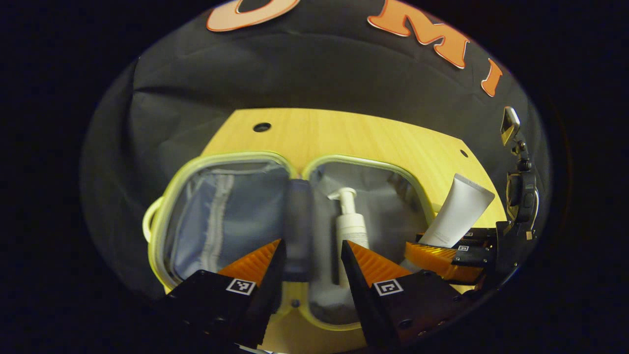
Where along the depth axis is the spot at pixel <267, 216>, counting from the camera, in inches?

9.1 in

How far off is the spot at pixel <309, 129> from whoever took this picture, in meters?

0.468 m

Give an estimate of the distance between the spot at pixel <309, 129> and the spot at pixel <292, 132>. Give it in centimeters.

5.7 cm

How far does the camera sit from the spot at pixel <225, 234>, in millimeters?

208 mm

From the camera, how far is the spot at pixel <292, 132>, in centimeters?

45.5 cm

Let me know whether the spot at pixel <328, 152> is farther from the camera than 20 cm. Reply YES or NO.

YES

